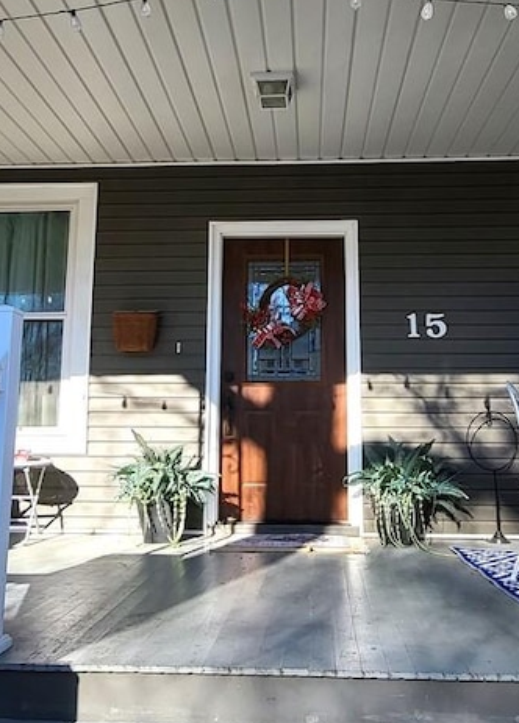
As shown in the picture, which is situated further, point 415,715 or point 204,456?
point 204,456

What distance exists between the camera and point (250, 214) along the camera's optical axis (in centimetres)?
463

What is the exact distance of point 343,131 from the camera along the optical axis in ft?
13.8

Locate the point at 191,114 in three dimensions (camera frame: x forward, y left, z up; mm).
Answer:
(4008, 381, 1389)

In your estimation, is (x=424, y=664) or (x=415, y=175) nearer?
(x=424, y=664)

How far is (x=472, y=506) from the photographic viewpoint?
14.5 ft

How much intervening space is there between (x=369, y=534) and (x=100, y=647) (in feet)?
8.00

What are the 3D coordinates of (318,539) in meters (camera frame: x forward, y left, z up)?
(4.31, -0.33, -1.01)

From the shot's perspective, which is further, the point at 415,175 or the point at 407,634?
the point at 415,175

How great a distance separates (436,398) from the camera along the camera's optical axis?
451 cm

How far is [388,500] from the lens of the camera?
413 cm

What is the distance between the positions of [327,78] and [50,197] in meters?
2.09

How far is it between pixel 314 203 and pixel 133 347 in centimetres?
146

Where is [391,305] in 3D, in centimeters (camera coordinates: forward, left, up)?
(457, -82, 36)

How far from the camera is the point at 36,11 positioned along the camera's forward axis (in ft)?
9.80

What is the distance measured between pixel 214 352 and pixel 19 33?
7.09 feet

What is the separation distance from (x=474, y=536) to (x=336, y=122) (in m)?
2.53

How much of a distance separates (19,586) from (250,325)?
2190 mm

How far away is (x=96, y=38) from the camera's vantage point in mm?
3212

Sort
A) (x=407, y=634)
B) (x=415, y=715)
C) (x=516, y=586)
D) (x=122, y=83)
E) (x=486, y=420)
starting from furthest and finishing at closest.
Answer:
1. (x=486, y=420)
2. (x=122, y=83)
3. (x=516, y=586)
4. (x=407, y=634)
5. (x=415, y=715)

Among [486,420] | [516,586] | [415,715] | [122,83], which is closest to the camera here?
[415,715]

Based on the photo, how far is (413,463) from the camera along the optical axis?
420 centimetres

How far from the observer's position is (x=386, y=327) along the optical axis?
14.9 feet
